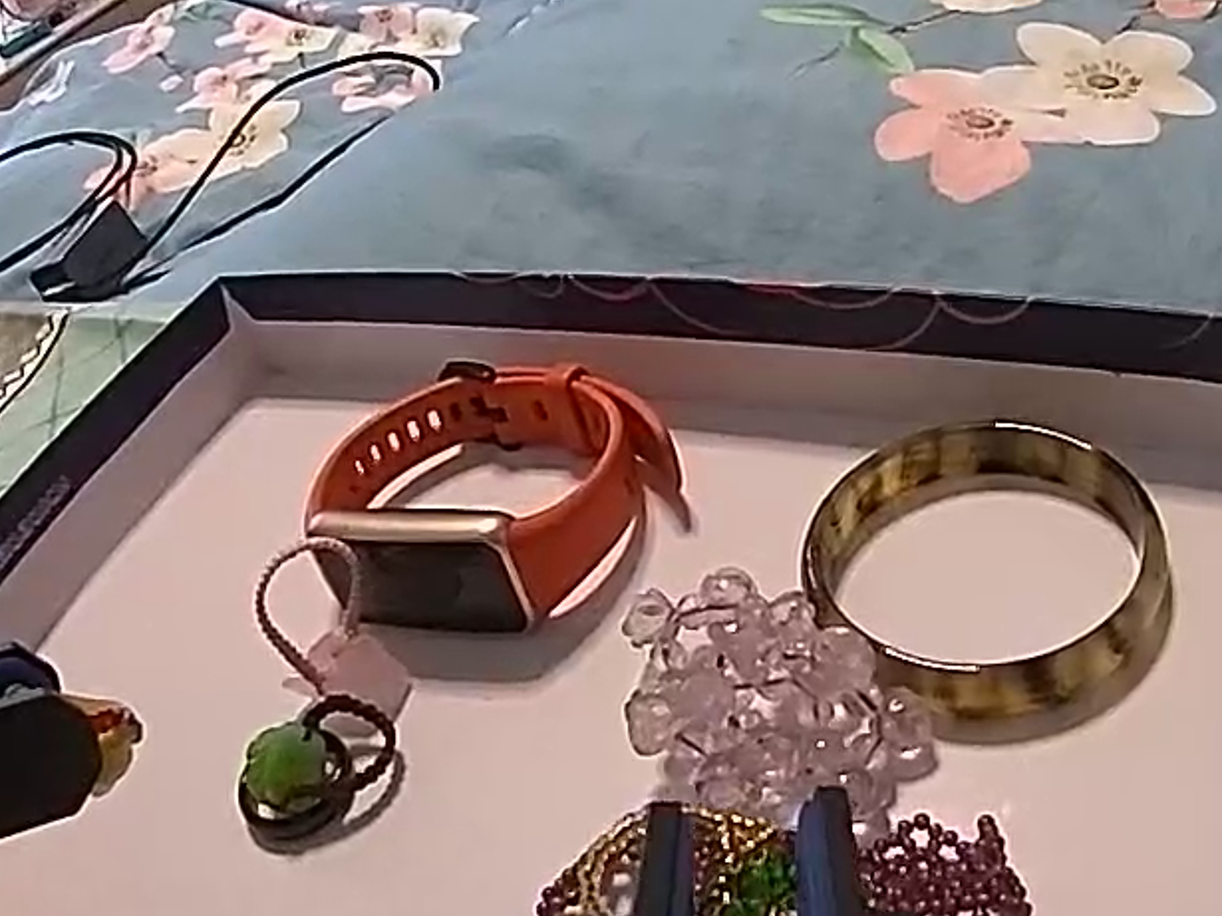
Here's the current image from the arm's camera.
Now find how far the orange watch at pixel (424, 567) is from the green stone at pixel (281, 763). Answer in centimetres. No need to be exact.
4

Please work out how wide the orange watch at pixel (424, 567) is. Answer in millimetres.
66

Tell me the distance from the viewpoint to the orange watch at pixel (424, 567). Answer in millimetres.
213

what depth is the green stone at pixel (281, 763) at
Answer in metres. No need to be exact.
0.20

